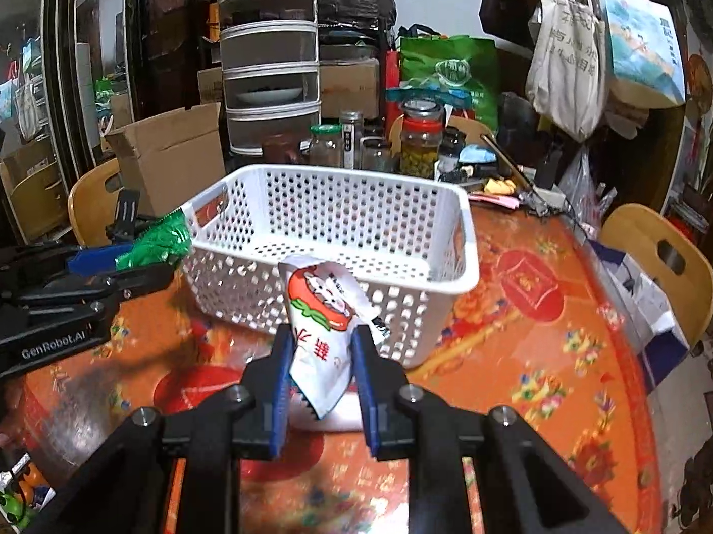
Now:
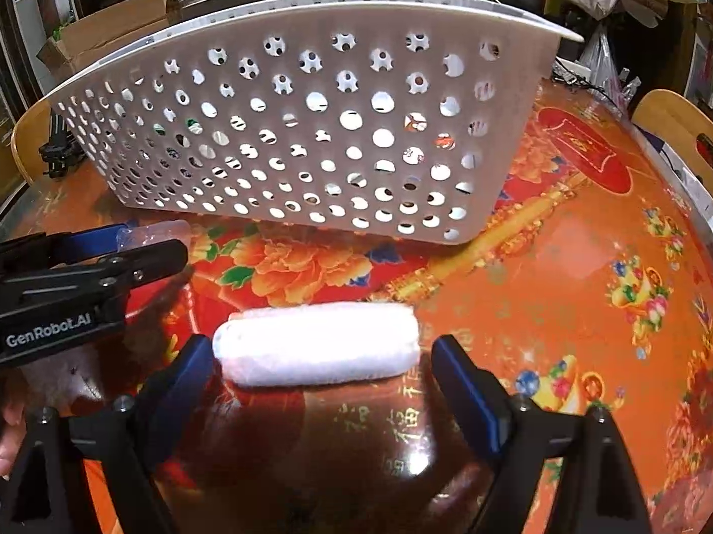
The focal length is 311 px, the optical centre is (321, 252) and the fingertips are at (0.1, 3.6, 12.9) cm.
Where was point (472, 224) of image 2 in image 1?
[421, 354]
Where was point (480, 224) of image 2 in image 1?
[428, 353]
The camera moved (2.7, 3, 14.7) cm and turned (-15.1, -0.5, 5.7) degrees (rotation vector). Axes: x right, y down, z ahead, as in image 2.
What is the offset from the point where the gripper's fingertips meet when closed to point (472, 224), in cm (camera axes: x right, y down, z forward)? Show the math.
In image 1: (421, 354)
Lens distortion: small
With the camera's turn undone = (421, 354) rotated by (15.1, 0.5, -5.7) degrees = (425, 259)
Parallax in x = 425 - 472 = -47 px
Pixels from centre = 425 - 321 = 104 px
Depth = (focal length * move right - pixels from centre * move ahead) / parallax = (311 * 2.7 - 104 * 14.7) / (-47) = (839.7 - 1528.8) / (-47) = -689.1 / (-47) = 14.7 cm
Right of the camera ≈ 7.8 cm
Down from the camera ≈ -1.5 cm
From the fingertips = (right, down, depth) - fingertips = (7.8, -1.5, 14.7) - (0.1, 3.6, 12.9) = (7.7, -5.1, 1.8) cm
Would closing now pinch that exact spot? no
